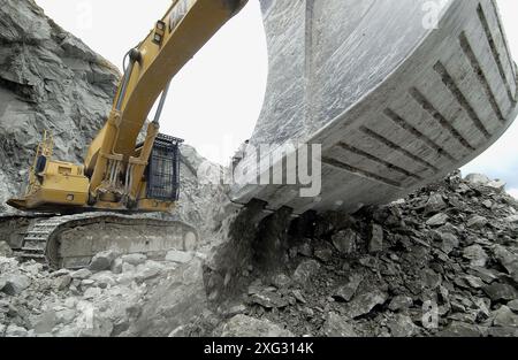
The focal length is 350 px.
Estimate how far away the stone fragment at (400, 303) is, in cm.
223.8
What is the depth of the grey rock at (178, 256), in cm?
490.6
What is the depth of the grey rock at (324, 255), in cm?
255.5
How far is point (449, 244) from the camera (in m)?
3.02
